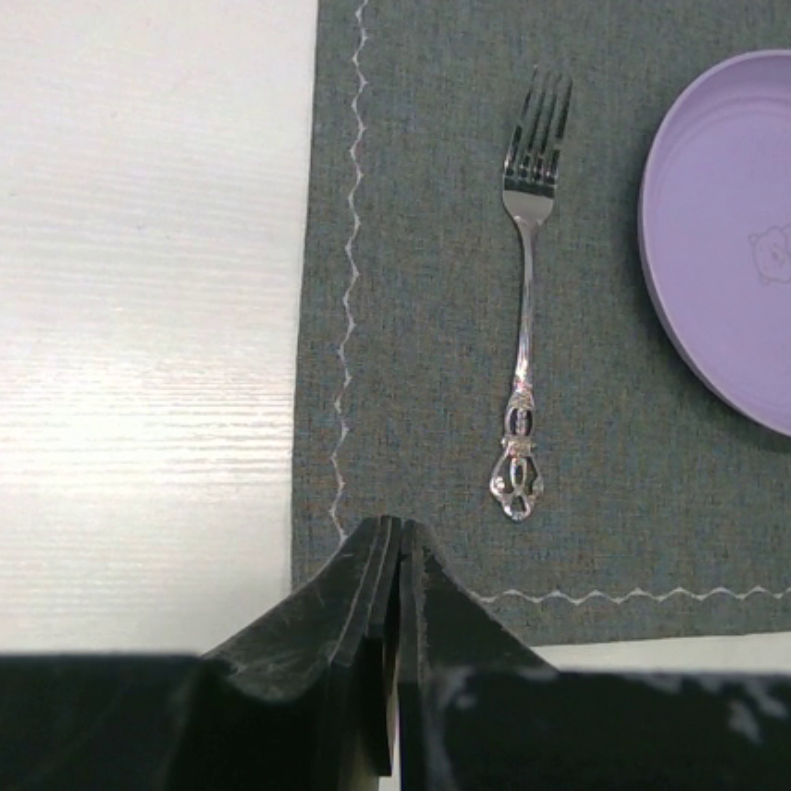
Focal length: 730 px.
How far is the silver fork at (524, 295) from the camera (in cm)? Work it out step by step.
Actual span ~ 21.3 cm
Edge pixels: (509, 516), (541, 75)
Span in the image = sqrt((541 - 509)**2 + (516 - 75)**2) = 442 px
Depth = focal length * actual span / span in the image = 730 * 21.3 / 442 = 35.2 cm
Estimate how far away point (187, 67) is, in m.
0.30
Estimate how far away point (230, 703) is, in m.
0.04
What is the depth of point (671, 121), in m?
0.34
